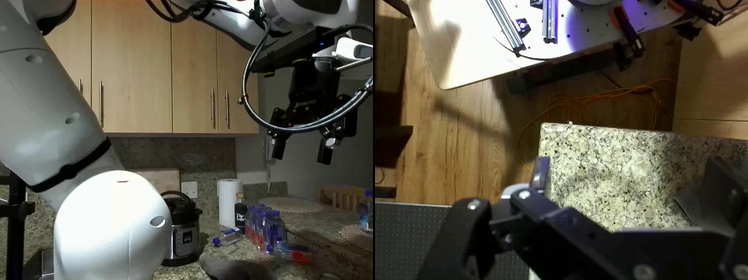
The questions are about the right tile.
Can you tell how far the point at (526, 115) is from the camera? Roughly is fine. About 148 centimeters
Can you tell how far the counter at (605, 171) is from the camera? Roughly is fine. About 63 centimeters
Can you tell how far the point at (563, 101) is from the camera? Roughly is fine. About 147 centimeters
